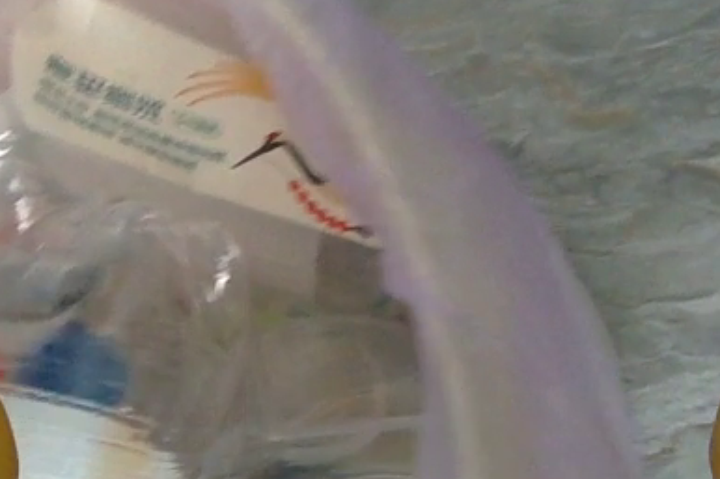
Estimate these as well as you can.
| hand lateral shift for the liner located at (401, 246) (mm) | 5 right |
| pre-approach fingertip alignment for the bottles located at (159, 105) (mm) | 50 left, 5 up |
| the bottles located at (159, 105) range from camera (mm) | 182 |
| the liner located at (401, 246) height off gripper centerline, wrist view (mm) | 23 up |
